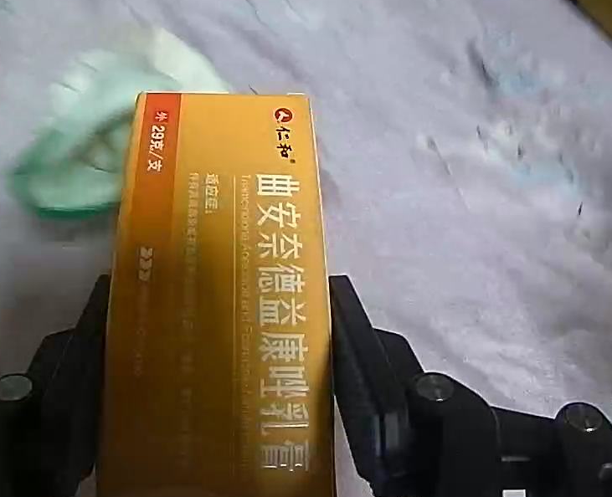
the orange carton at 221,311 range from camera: 0.10 m
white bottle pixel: white bottle not found
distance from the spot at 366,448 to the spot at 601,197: 0.23 m
